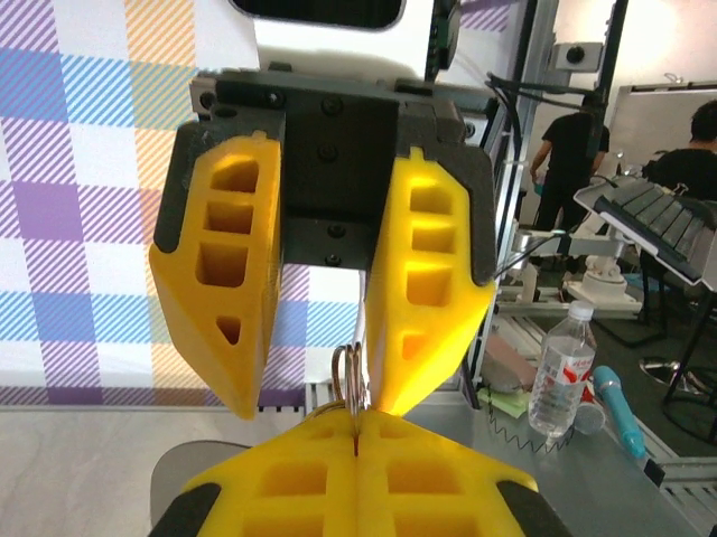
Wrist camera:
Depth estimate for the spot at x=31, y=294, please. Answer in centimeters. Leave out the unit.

69.7

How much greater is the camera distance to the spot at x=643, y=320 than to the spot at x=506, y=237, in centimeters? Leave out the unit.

249.0

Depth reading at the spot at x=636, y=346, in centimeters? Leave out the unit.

286.3

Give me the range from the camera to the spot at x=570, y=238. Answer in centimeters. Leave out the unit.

73.5

